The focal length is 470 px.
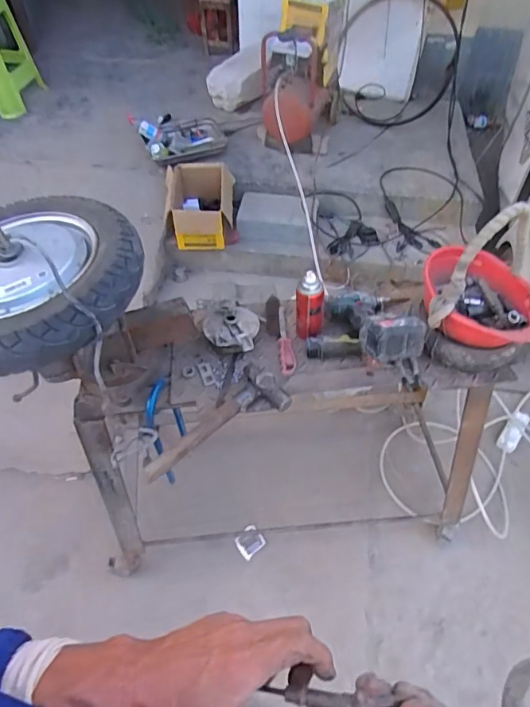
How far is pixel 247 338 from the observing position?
3.436ft

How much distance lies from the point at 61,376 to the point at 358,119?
2252 mm

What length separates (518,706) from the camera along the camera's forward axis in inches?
11.35

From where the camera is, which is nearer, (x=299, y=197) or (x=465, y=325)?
(x=465, y=325)

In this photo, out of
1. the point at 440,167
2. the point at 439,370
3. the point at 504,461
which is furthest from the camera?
the point at 440,167

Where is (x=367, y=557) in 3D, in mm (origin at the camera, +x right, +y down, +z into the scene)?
(331, 653, 1532)

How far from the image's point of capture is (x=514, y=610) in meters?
1.478

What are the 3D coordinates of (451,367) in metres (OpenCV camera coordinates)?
(0.414, 0.030, 1.031)

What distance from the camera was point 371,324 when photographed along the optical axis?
3.110 ft

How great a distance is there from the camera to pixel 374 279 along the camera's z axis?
2100 millimetres

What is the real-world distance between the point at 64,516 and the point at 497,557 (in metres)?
1.508

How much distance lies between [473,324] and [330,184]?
1451 mm

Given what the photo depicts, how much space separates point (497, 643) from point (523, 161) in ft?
6.704

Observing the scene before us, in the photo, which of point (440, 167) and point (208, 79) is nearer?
point (440, 167)

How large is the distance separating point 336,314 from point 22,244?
66.5cm

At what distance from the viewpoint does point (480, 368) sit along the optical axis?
1017 mm

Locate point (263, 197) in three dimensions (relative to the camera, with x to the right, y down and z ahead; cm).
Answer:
(-0.4, -72.1, 214.1)

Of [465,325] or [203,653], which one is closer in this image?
[203,653]

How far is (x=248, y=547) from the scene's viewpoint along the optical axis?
1.572 metres

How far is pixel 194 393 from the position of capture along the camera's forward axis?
1037mm

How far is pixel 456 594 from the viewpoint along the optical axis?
148.2cm

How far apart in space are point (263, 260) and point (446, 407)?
39.88 inches

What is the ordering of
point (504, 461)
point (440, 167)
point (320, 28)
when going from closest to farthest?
point (504, 461) < point (320, 28) < point (440, 167)
